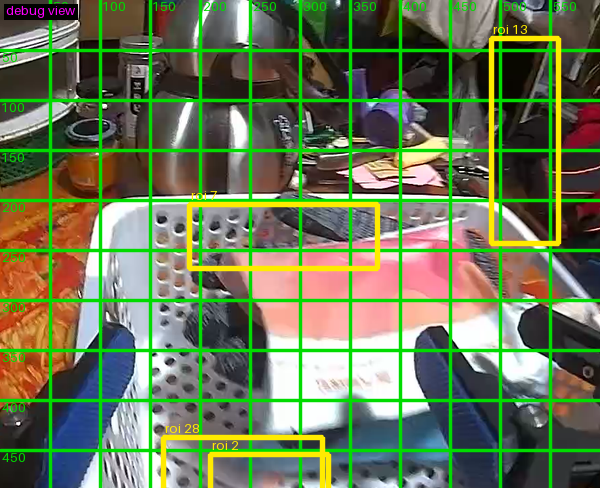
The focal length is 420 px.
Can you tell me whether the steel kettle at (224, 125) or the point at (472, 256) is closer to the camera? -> the point at (472, 256)
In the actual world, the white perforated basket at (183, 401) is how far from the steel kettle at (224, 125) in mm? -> 222 mm
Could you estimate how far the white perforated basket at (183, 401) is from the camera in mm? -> 261 mm
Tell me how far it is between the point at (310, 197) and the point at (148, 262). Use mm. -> 113 mm
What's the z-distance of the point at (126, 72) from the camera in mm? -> 446 mm
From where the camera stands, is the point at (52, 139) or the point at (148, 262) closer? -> the point at (148, 262)
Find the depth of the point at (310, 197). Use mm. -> 258 mm
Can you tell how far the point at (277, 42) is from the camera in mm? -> 321 mm
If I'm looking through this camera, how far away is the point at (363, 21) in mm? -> 1017 mm
